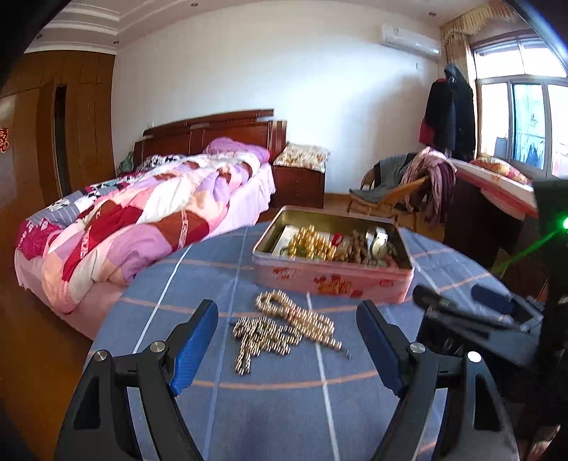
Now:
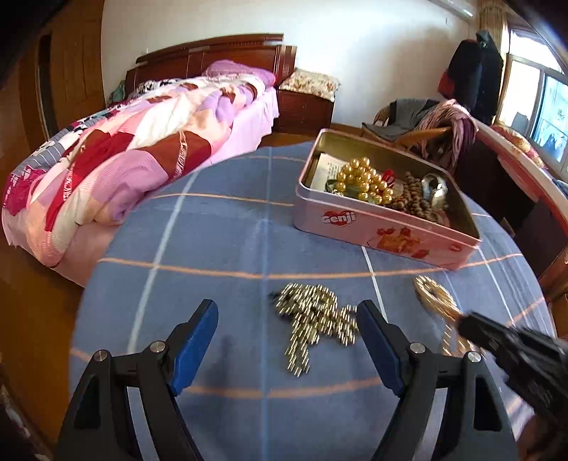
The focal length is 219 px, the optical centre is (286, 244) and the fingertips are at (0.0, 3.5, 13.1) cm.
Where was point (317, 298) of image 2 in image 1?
[261, 325]
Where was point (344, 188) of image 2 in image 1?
[295, 252]
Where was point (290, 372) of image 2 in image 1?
[236, 372]
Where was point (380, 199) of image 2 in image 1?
[324, 256]
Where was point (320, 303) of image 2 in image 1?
[263, 329]
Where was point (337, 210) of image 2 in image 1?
[280, 268]
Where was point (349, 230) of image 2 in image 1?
[293, 282]
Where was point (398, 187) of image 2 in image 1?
[345, 244]
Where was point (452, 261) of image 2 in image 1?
[390, 295]
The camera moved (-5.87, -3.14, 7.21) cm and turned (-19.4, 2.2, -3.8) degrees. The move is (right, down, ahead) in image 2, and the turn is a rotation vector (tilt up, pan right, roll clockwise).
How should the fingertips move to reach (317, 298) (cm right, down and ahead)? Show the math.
Match in image 1: (261, 325)
Lens distortion: small
With the camera's turn undone = (261, 325) rotated by (19.4, -2.2, 3.8) degrees = (252, 246)
Parallax in x = 252 − 317 = -65 px
Pixels from centre = 252 − 286 = -34 px
Depth = (focal length × move right − pixels from centre × move ahead) / parallax = (219 × (-5.87) − (-34) × 7.21) / (-65) = (-1285.53 − (-245.14)) / (-65) = -1040.39 / (-65) = 16.0 cm
Right of the camera = (x − centre x) × depth / focal length = (317 − 286) × 16.0 / 219 = 2.3 cm
Down from the camera = (y − centre y) × depth / focal length = (298 − 244) × 16.0 / 219 = 3.9 cm
From the fingertips = (right, down, depth) − fingertips = (2.3, 3.9, 16.0) − (0.0, 3.5, 13.1) = (2.3, 0.4, 2.9) cm
Between the fingers? no
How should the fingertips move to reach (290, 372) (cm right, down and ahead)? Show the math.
Match in image 1: (236, 372)
Lens distortion: too large to triangulate
Depth by eye ≈ 12.1 cm
Right of the camera ≈ 0.2 cm
Down from the camera ≈ 8.1 cm
From the fingertips = (right, down, depth) − fingertips = (0.2, 8.1, 12.1) − (0.0, 3.5, 13.1) = (0.2, 4.6, -1.0) cm
Between the fingers? no
